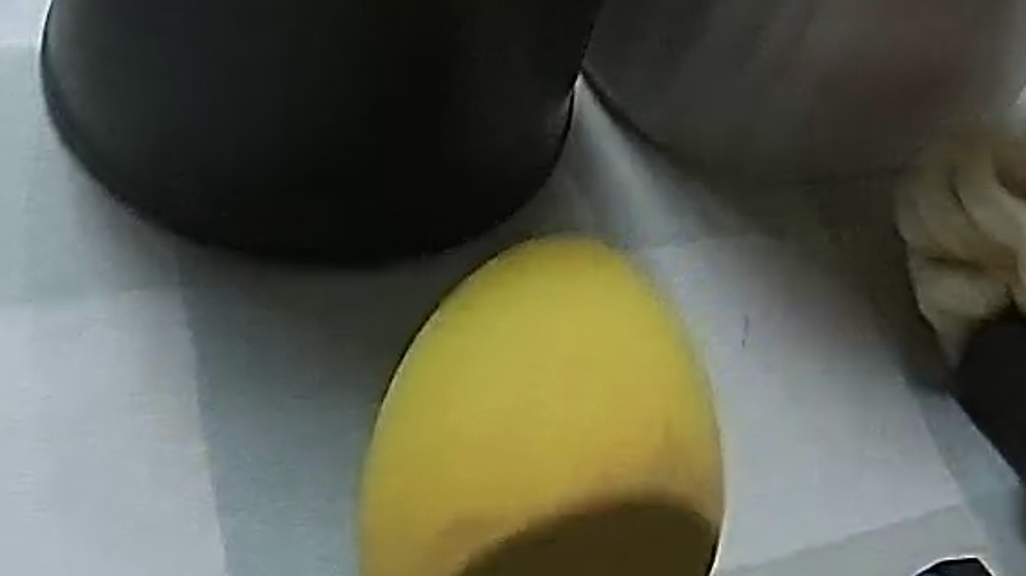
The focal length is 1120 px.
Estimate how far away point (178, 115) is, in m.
0.142
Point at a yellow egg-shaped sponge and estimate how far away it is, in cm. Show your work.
Position in the image: (545, 455)
Edge pixels: (360, 495), (721, 467)
Span in pixels = √((721 - 360)² + (495 - 467)²) = 362 px
Real span ≈ 3.6 cm
Depth = focal length · real span / span in pixels = 1120 · 3.6 / 362 = 11.1 cm
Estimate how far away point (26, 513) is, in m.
0.125
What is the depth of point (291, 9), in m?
0.126
